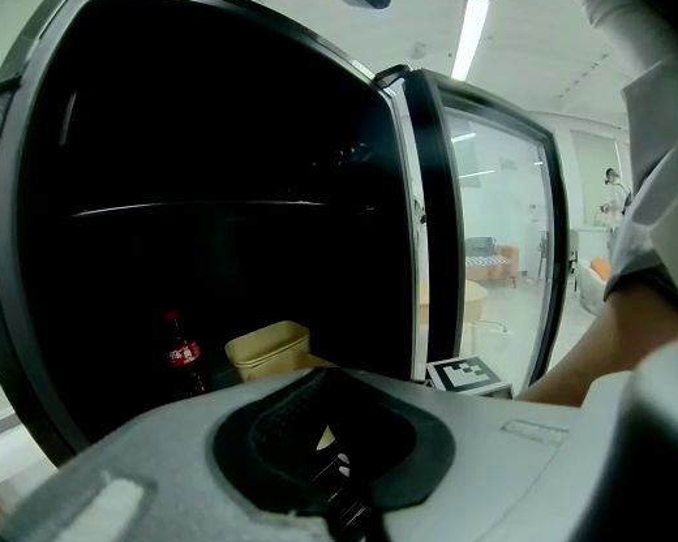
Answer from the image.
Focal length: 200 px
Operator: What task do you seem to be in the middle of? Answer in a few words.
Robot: Reaching into an open dark cabinet
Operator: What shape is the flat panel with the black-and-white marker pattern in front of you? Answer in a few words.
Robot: Flat and four-sided
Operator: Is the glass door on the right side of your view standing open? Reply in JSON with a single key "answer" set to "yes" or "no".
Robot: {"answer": "yes"}
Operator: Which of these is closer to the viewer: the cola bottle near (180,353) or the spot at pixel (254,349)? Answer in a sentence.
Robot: Of the cola bottle near (180,353) and the spot at pixel (254,349), the one in front from the camera's view is the cola bottle near (180,353).
